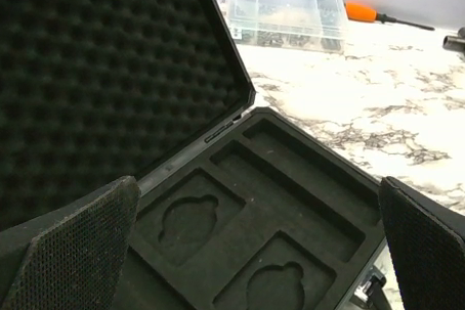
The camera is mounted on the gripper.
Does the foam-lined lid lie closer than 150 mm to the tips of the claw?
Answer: No.
